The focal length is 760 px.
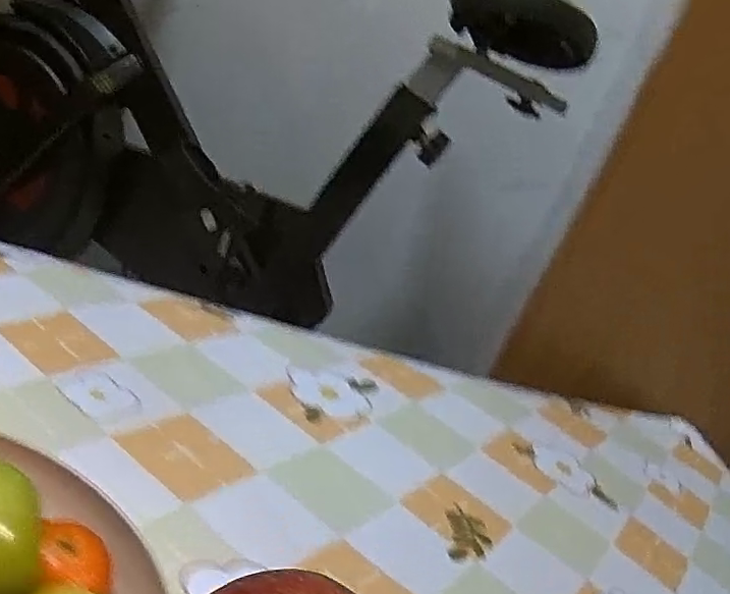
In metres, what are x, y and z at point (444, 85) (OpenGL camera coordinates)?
(0.109, 0.291, -1.011)

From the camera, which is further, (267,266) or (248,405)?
(267,266)

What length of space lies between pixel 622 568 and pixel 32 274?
426mm

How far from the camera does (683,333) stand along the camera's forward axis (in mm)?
710

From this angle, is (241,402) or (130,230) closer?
(241,402)

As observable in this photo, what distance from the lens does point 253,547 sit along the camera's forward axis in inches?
12.97

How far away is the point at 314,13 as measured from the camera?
1.294 meters

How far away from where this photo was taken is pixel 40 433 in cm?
33.7

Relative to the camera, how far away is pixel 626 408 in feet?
2.452

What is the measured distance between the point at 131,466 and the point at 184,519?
0.039 metres

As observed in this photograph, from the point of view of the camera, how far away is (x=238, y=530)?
1.106ft

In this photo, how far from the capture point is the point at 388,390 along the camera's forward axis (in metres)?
0.523

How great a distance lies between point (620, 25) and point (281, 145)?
2.091ft

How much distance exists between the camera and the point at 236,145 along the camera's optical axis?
4.559ft

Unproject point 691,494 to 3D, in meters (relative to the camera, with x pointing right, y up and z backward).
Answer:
(0.277, -0.154, -0.584)

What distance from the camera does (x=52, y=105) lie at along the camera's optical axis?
1103 mm

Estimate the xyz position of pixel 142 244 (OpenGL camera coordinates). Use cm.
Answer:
(-35.5, 9.2, -119.5)

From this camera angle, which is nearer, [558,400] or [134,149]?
[558,400]

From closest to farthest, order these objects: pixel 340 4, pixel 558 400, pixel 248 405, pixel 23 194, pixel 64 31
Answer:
1. pixel 248 405
2. pixel 558 400
3. pixel 64 31
4. pixel 23 194
5. pixel 340 4

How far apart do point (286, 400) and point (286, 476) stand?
7.4 centimetres

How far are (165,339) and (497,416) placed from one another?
0.819 ft

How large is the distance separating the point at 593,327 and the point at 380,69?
2.396ft

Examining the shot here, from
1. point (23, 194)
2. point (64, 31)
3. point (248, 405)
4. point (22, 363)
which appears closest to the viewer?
point (22, 363)
